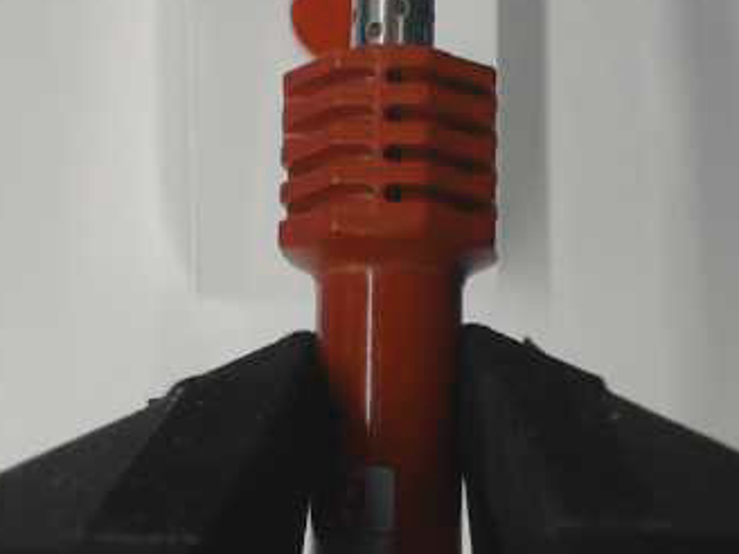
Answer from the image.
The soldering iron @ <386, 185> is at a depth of 15 centimetres.
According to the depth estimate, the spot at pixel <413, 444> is 15 centimetres from the camera.
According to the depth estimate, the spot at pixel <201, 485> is 9 centimetres from the camera.
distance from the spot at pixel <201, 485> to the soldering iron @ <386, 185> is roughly 6 centimetres
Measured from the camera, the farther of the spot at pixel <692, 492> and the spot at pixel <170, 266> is the spot at pixel <170, 266>.
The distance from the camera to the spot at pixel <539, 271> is 29 centimetres.
